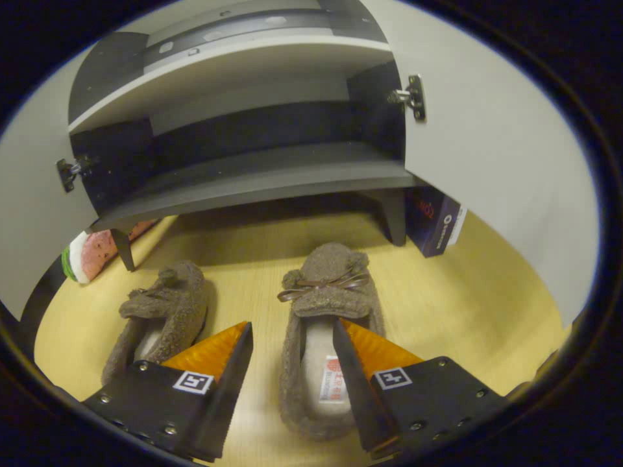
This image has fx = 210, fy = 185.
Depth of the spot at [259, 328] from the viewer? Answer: Estimated at 7.9 in.
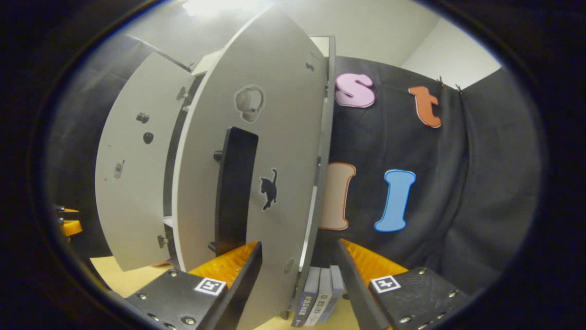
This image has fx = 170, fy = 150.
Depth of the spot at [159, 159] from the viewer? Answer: Estimated at 16.3 in.
